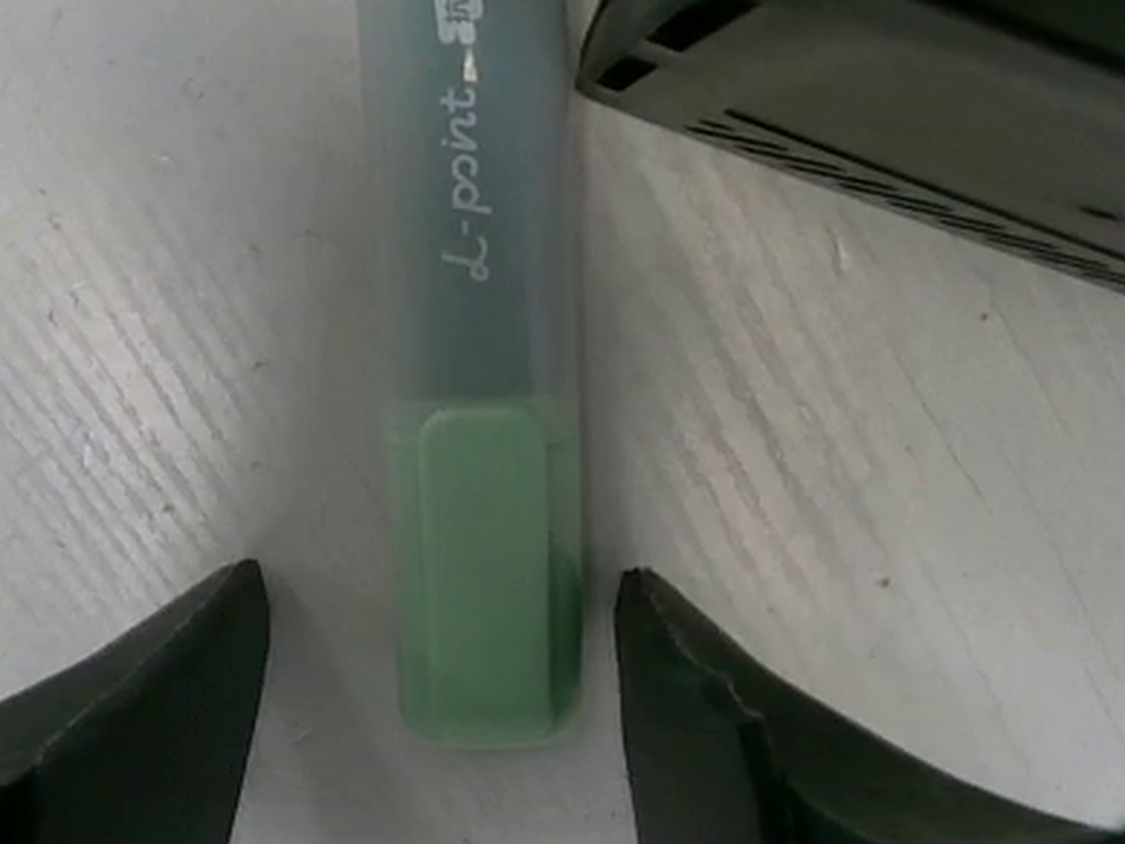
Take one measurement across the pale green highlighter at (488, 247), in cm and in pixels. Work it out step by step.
Actual span ~ 2.3 cm
Endpoints: (377, 254), (577, 242)
Span in pixels = sqrt((577 - 377)**2 + (254 - 242)**2) = 200 px
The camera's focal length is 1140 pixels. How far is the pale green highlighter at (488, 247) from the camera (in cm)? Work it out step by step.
Depth = focal length * actual span / span in pixels = 1140 * 2.3 / 200 = 13.1 cm
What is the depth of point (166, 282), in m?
0.140
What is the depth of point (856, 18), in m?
0.061
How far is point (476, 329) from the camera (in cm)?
12.8
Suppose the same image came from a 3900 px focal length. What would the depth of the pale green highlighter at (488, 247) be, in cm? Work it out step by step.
Depth = focal length * actual span / span in pixels = 3900 * 2.3 / 200 = 44.9 cm
